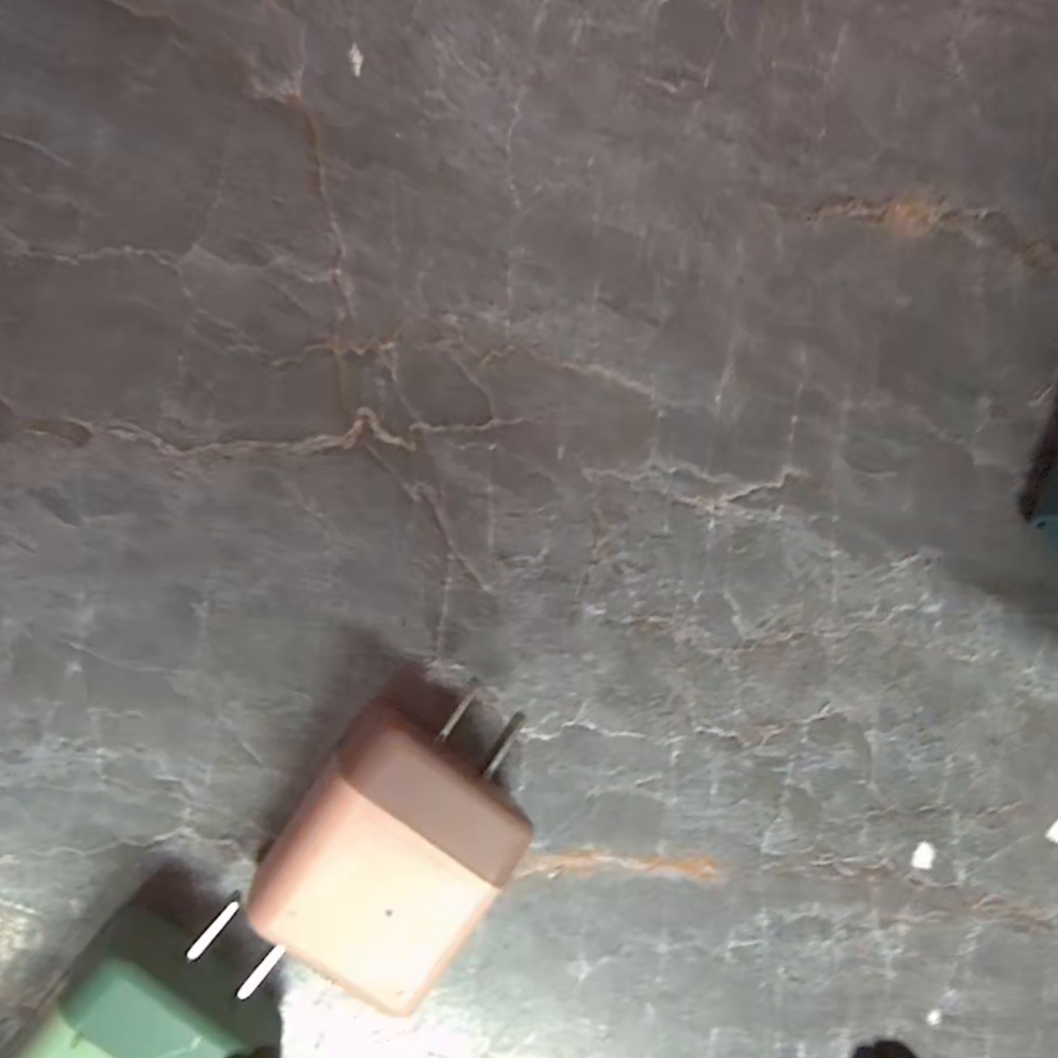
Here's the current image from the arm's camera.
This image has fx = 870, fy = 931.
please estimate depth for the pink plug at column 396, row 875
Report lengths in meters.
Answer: 0.172 meters
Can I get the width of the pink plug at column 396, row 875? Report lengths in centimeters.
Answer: 4.3 centimeters
